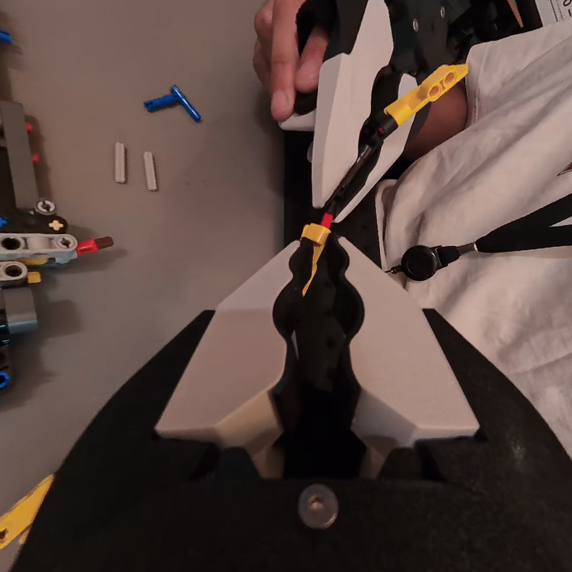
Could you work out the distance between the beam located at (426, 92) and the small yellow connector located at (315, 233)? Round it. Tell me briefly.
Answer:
Looks like 8 centimetres.
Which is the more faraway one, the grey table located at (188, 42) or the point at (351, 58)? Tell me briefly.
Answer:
Probably the grey table located at (188, 42).
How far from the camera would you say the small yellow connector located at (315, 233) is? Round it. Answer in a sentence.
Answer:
It's about 14 centimetres away.
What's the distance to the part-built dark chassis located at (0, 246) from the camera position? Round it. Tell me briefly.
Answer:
13 centimetres, roughly.
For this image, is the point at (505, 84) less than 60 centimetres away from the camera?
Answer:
yep
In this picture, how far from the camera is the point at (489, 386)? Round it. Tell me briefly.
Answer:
About 7 centimetres from the camera.
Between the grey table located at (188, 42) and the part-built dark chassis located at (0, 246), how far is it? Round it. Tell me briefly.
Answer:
About 20 centimetres, straight-line.
